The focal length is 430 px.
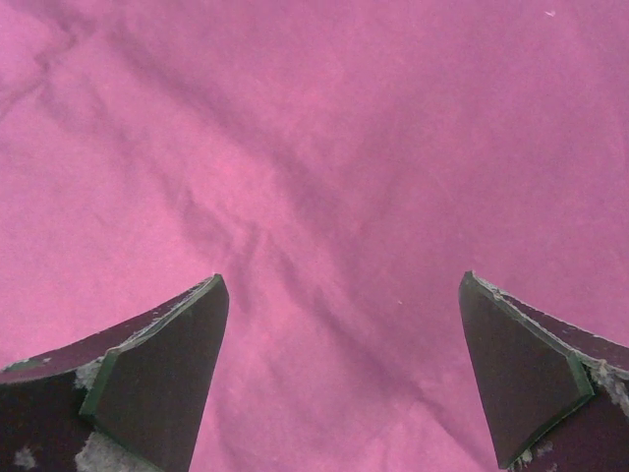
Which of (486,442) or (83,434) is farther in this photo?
(486,442)

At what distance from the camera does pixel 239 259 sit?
0.27 m

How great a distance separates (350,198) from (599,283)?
0.17 meters

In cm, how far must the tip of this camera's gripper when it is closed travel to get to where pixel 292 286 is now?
12.2

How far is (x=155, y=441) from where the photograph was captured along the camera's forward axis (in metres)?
0.10

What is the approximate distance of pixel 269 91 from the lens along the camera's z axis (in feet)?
0.91

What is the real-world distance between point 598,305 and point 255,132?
248 mm

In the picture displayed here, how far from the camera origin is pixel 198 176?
275 mm

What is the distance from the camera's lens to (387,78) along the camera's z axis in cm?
27.4

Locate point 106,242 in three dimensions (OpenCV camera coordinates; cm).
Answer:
(-12.9, 0.4, 27.5)

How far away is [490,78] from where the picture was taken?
271mm

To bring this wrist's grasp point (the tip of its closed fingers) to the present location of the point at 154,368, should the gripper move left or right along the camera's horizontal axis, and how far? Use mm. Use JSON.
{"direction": "left", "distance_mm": 45}

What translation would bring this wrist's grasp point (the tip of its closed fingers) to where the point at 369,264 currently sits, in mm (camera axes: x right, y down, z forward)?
(25, 0, 118)

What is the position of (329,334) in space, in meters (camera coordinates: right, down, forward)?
(0.010, 0.062, 0.266)

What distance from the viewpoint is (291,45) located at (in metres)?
0.28

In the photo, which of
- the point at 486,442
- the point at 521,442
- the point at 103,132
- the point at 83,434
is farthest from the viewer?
the point at 103,132

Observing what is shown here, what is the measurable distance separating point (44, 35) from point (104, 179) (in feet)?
0.33

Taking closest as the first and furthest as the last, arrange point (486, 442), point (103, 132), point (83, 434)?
point (83, 434)
point (486, 442)
point (103, 132)

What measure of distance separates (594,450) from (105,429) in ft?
0.27

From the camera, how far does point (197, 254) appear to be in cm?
27.2

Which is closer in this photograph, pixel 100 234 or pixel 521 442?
pixel 521 442

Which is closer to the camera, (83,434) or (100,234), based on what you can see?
(83,434)

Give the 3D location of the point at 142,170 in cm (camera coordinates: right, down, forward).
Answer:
(-10.7, -4.1, 27.6)

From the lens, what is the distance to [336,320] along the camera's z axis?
0.27m

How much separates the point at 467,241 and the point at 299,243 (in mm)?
107

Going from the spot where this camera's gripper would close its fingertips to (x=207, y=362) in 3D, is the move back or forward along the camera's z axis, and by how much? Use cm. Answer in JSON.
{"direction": "back", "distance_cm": 1.9}

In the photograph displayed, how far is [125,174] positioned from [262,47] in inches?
4.71
